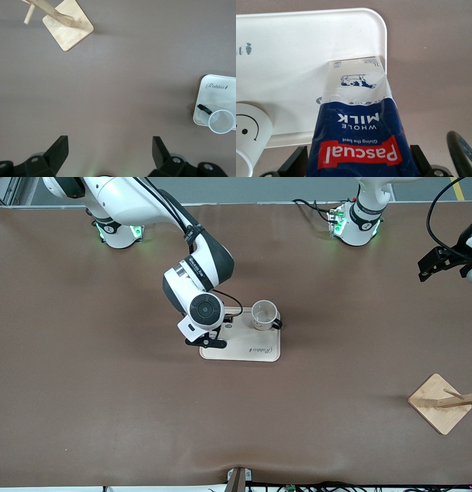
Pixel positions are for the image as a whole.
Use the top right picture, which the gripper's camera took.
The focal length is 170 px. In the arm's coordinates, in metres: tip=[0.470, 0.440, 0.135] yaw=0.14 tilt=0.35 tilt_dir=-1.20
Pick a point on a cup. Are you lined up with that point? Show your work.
Cup: pixel (244, 134)
Going straight down, the gripper lands at: (355, 84)
Error right in the image ≈ -0.153 m
Error up in the image ≈ -0.034 m
Image right, in the arm's axes = (cos(yaw), sin(yaw)) = (cos(0.14), sin(0.14)) = (0.990, 0.140)
Image up, in the arm's axes = (-sin(yaw), cos(yaw)) = (-0.140, 0.990)
Move = error right × image right + error up × image up = -0.153 × (0.990, 0.140) + (-0.034) × (-0.140, 0.990) = (-0.147, -0.055) m
New position = tip + move = (0.470, 0.440) + (-0.147, -0.055) = (0.323, 0.385) m
Length of the move = √((-0.147)² + (-0.055)²) = 0.157 m
Lined up (within 0.02 m)? 0.157 ≥ 0.02, so no
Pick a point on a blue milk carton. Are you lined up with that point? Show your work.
Blue milk carton: pixel (360, 142)
Going straight down, the gripper lands at: (355, 84)
Error right in the image ≈ 0.001 m
Error up in the image ≈ 0.029 m, ignoring height (the point only appears below the landing spot because of the viewpoint)
Image right, in the arm's axes = (cos(yaw), sin(yaw)) = (cos(0.14), sin(0.14)) = (0.990, 0.140)
Image up, in the arm's axes = (-sin(yaw), cos(yaw)) = (-0.140, 0.990)
Move = error right × image right + error up × image up = 0.001 × (0.990, 0.140) + 0.029 × (-0.140, 0.990) = (-0.003, 0.029) m
New position = tip + move = (0.470, 0.440) + (-0.003, 0.029) = (0.467, 0.469) m
Length of the move = √((-0.003)² + 0.029²) = 0.029 m
Lined up (within 0.02 m)? 0.029 ≥ 0.02, so no
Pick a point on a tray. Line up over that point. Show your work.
Tray: pixel (293, 66)
Going straight down, the gripper lands at: (355, 84)
Error right in the image ≈ -0.093 m
Error up in the image ≈ 0.037 m
Image right, in the arm's axes = (cos(yaw), sin(yaw)) = (cos(0.14), sin(0.14)) = (0.990, 0.140)
Image up, in the arm's axes = (-sin(yaw), cos(yaw)) = (-0.140, 0.990)
Move = error right × image right + error up × image up = -0.093 × (0.990, 0.140) + 0.037 × (-0.140, 0.990) = (-0.097, 0.024) m
New position = tip + move = (0.470, 0.440) + (-0.097, 0.024) = (0.373, 0.464) m
Length of the move = √((-0.097)² + 0.024²) = 0.100 m
Lined up before moving (within 0.02 m)? 0.100 ≥ 0.02, so no
